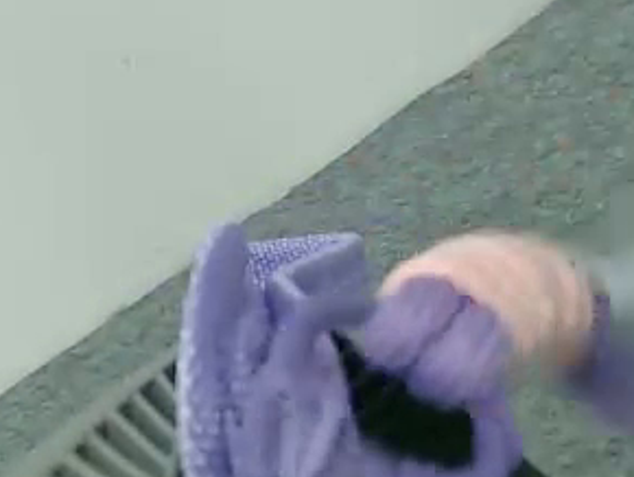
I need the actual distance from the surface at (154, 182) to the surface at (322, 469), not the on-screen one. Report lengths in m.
0.511 metres.
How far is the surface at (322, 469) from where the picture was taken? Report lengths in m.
0.094 metres.
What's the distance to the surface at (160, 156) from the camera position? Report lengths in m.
0.592 metres.
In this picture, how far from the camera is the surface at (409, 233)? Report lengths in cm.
53.5 centimetres.
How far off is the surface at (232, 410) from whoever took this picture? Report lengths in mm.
101 millimetres.
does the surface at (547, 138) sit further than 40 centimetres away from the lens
Yes.
